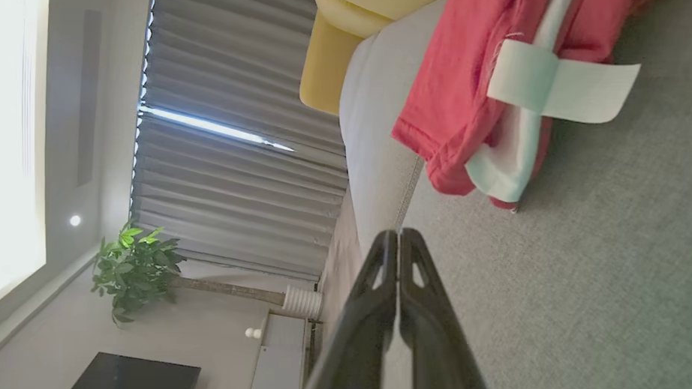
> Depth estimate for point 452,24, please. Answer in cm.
23.1 centimeters
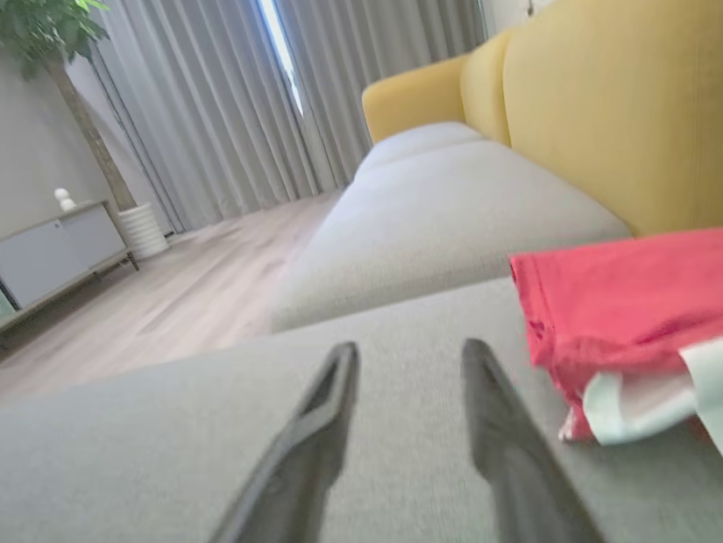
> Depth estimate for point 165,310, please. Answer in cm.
200.2 centimeters
